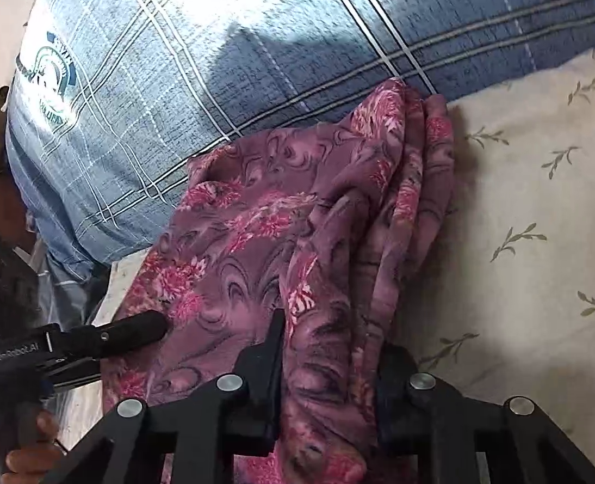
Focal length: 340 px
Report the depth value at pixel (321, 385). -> 8.7 cm.
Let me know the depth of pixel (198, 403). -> 7.5 cm.
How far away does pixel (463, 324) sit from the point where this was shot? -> 12.4 cm.
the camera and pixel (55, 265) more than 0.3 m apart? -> Yes.
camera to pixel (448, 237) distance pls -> 15.0 cm.
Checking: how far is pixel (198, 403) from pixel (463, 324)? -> 10.5 cm.
